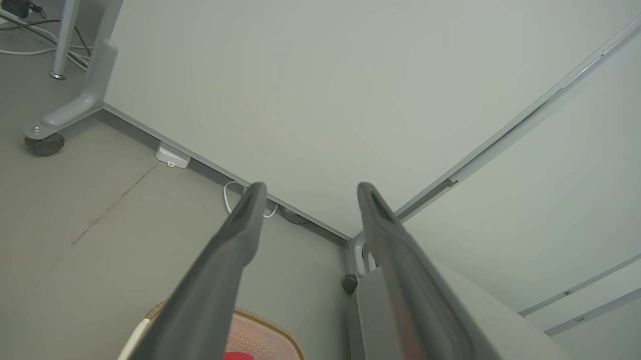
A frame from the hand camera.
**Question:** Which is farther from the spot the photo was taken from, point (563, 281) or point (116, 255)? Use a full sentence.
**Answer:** Given point (563, 281) and point (116, 255), the farther one from the lens is point (563, 281).

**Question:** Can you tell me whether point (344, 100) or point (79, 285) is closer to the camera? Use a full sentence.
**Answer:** Between point (344, 100) and point (79, 285), the lens is nearest to point (79, 285).

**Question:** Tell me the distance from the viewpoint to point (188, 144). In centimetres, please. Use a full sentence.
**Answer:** From the viewpoint of this photo, point (188, 144) is 71.7 cm away.

